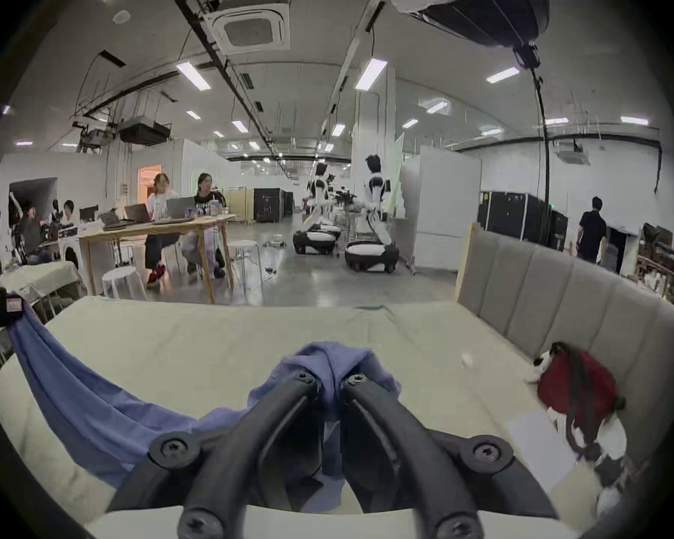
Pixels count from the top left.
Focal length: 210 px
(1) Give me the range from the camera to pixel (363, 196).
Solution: ~2.58 metres.
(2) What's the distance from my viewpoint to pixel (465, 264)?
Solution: ~0.84 metres.
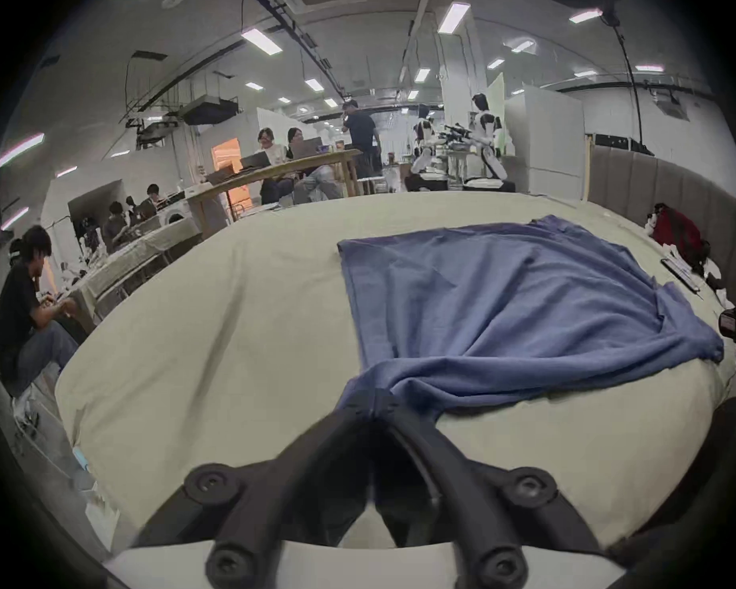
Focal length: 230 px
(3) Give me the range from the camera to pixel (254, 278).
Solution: ~0.37 metres.
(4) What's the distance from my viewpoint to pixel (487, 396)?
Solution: ~0.12 metres.
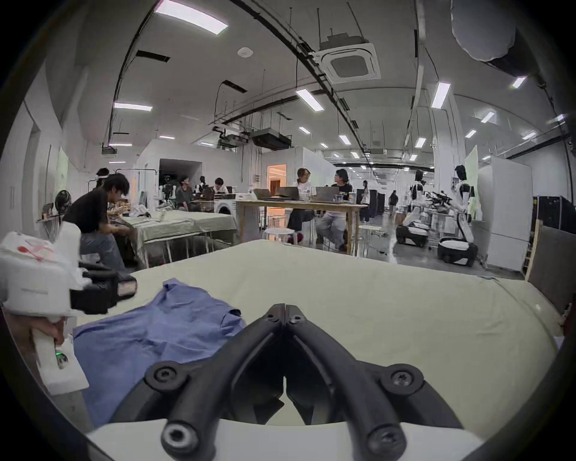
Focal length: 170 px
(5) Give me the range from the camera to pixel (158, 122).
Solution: ~5.05 metres.
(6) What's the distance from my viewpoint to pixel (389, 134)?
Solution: ~6.69 metres.
